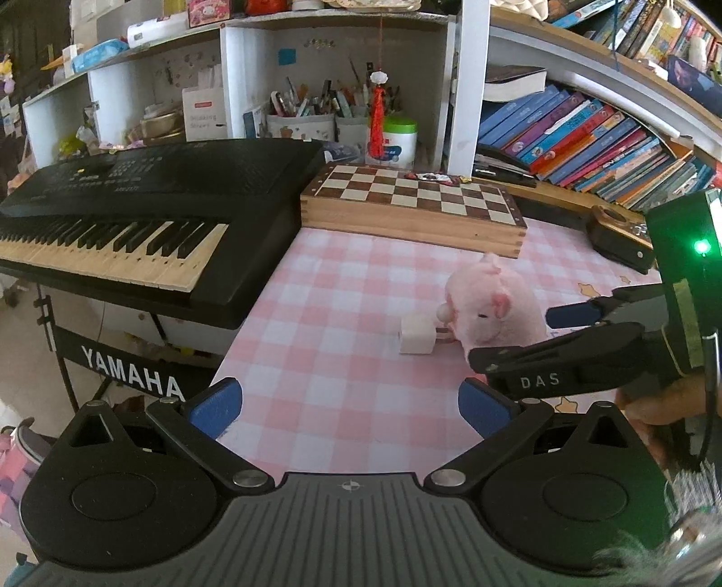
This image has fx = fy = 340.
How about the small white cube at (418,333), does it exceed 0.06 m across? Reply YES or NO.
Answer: NO
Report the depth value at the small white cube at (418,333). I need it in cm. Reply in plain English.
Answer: The small white cube at (418,333) has a depth from the camera of 26.7 cm.
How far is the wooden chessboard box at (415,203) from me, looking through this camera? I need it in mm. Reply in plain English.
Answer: The camera is separated from the wooden chessboard box at (415,203) by 395 mm.
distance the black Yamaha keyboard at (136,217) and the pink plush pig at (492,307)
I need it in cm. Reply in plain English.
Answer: Going straight from the black Yamaha keyboard at (136,217) to the pink plush pig at (492,307) covers 48.6 cm.
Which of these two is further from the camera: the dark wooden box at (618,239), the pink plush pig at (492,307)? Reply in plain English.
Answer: For the dark wooden box at (618,239) versus the pink plush pig at (492,307), the deeper object is the dark wooden box.
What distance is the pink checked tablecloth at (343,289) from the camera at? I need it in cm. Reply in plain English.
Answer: Seen from the camera, the pink checked tablecloth at (343,289) lies at a depth of 34.2 cm.
